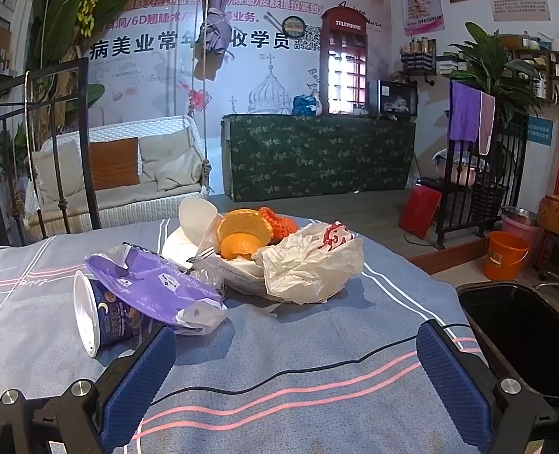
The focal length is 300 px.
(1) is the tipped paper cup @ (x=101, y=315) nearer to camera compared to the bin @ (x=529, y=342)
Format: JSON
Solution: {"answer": true}
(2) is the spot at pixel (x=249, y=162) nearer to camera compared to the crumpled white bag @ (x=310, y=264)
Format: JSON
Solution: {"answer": false}
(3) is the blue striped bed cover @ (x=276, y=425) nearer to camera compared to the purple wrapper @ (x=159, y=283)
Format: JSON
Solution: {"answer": true}
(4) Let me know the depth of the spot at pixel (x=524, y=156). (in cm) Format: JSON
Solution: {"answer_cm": 171.7}
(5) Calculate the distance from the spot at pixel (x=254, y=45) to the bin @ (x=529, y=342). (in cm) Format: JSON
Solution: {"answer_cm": 297.4}
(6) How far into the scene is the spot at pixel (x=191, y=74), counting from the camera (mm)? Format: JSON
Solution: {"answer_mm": 2422}
